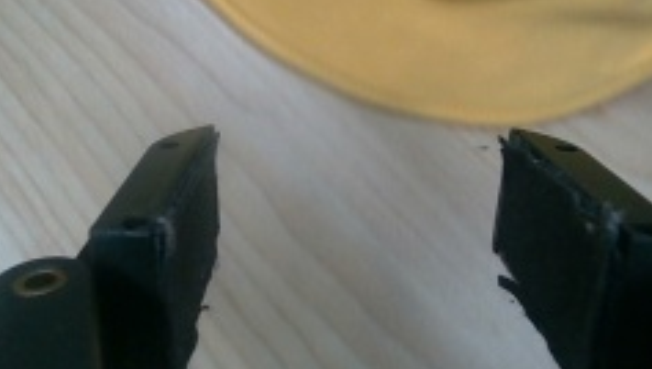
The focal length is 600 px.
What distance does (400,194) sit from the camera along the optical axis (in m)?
0.20

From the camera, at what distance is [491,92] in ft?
0.69

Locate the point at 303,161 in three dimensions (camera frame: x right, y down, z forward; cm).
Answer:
(-0.7, -0.8, 19.9)

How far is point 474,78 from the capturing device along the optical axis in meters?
0.21

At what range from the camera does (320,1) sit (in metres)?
0.20

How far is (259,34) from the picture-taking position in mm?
207

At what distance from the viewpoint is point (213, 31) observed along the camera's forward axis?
0.679 feet

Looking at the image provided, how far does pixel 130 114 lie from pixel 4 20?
0.184 ft

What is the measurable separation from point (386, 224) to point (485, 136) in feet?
0.16

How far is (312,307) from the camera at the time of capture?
0.614 ft

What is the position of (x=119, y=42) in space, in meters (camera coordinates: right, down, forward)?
(-0.071, -0.049, 0.200)

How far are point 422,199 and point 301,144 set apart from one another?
4.5 cm

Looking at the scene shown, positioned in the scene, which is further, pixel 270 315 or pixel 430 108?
pixel 430 108

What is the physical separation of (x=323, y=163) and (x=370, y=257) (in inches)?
1.35

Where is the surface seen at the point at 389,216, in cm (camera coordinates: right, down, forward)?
(2.1, 1.0, 19.9)

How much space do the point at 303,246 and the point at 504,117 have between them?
0.09 metres

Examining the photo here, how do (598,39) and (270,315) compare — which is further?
(598,39)

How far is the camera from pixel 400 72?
0.21 metres

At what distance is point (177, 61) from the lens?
202 millimetres

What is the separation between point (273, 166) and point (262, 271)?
3.4cm
